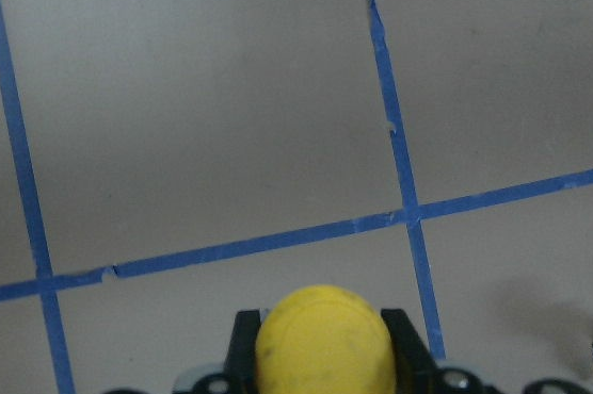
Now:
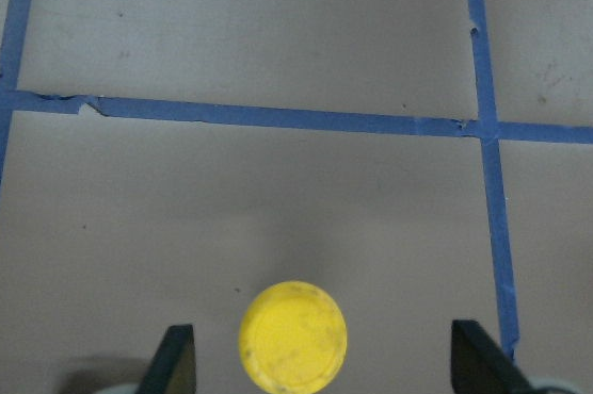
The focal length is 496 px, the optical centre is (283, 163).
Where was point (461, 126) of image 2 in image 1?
[389, 217]
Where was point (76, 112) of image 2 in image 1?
[100, 281]
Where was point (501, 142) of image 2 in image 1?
[423, 221]
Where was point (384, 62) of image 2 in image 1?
[323, 178]
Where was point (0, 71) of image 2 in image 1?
[37, 265]
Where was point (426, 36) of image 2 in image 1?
[353, 146]
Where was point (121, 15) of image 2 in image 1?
[110, 193]
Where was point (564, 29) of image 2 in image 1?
[469, 107]
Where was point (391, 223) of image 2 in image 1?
hidden
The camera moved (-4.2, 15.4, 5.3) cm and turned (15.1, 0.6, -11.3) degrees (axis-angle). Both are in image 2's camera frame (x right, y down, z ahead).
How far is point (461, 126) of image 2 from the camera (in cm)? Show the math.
In image 1: (389, 217)
Lens distortion: small
With the camera's turn undone = (389, 217) rotated by (-15.1, -0.6, 11.3) degrees = (364, 377)
Shift in y = 377 - 126 = 251 px
Pixels from centre = 377 - 163 = 214 px
Depth = (focal length * move down - pixels from centre * move ahead) / shift = (496 * 15.4 - 214 * 5.3) / 251 = (7638.4 - 1134.2) / 251 = 6504.2 / 251 = 25.9 cm
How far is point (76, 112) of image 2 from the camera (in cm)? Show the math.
In image 1: (100, 281)
Lens distortion: small
With the camera's turn undone = (100, 281) rotated by (-15.1, -0.6, 11.3) degrees = (41, 387)
Shift in y = 387 - 112 = 275 px
Pixels from centre = 387 - 163 = 224 px
Depth = (focal length * move down - pixels from centre * move ahead) / shift = (496 * 15.4 - 224 * 5.3) / 275 = (7638.4 - 1187.2) / 275 = 6451.2 / 275 = 23.5 cm
